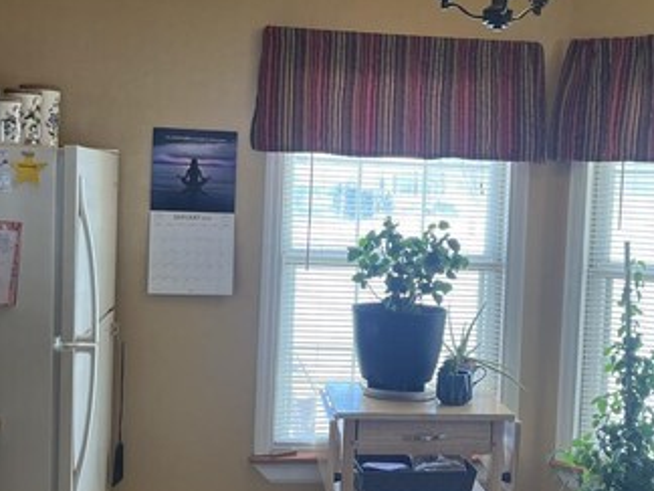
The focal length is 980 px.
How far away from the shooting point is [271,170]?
364 centimetres

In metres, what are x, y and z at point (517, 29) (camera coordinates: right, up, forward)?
(0.72, 0.81, 3.65)

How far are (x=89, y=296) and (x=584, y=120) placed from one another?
6.11 feet

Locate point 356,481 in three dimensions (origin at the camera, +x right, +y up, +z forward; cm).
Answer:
(10, -80, 332)

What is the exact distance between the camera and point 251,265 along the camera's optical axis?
3.66 meters

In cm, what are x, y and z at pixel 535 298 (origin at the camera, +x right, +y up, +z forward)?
(80, -20, 374)

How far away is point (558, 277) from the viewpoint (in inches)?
146

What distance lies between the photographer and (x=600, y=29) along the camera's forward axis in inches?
141

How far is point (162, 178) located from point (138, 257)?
30cm

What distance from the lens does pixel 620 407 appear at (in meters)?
3.17

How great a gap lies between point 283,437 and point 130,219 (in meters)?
1.00

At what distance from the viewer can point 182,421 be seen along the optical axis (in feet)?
12.0

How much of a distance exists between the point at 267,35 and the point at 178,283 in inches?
37.7

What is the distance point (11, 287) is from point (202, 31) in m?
1.33

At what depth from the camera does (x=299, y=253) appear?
146 inches

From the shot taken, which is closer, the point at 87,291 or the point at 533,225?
the point at 87,291

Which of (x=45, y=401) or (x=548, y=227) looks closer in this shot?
(x=45, y=401)

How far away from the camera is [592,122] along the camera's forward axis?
3.53 m

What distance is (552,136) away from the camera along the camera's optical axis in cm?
366

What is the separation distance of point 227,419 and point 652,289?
5.39 feet

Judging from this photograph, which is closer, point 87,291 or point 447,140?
point 87,291
